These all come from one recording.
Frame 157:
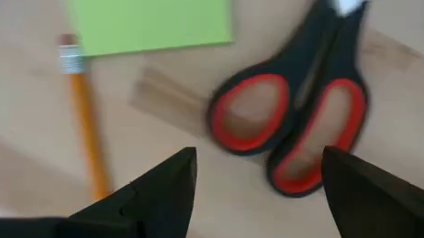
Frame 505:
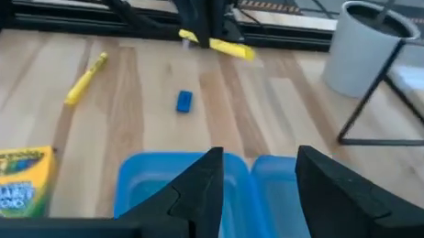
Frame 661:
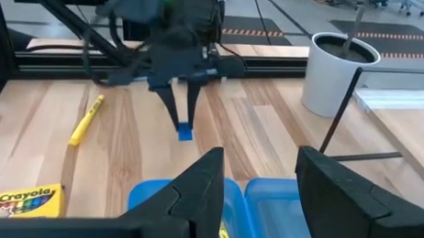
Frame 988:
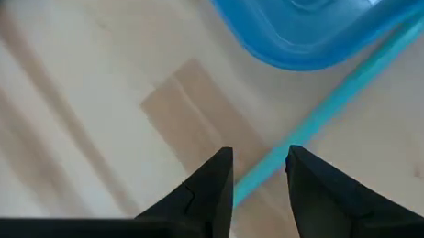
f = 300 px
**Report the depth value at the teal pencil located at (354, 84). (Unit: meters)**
~0.119 metres

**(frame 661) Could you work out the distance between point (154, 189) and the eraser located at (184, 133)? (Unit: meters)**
~0.102 metres

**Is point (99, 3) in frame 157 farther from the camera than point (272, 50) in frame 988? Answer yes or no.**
Yes

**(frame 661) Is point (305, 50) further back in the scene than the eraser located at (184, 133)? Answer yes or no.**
Yes

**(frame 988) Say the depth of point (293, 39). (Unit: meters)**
~0.124 metres

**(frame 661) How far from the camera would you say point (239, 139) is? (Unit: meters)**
~0.519 metres

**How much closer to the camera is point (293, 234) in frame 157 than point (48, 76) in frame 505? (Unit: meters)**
0.281 metres

